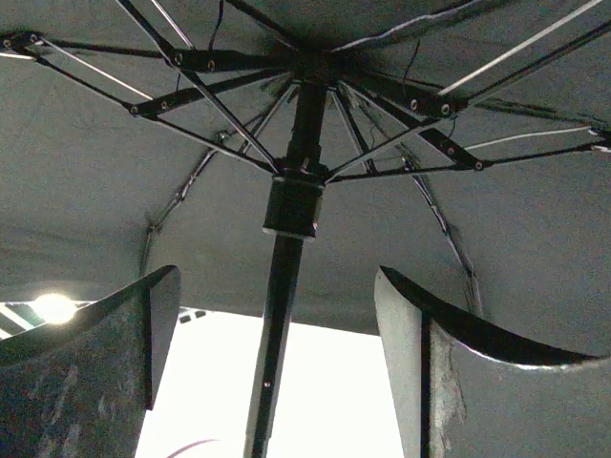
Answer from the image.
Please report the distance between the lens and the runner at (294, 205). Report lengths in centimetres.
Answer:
It's about 15.8 cm away.
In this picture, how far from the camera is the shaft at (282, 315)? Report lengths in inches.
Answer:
That's 6.1 in.
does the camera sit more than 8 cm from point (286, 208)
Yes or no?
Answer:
Yes.
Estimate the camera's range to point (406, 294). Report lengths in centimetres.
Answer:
About 11.3 cm from the camera.
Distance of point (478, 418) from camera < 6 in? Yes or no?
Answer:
Yes.
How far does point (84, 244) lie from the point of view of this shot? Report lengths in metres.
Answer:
Maybe 0.356 m.
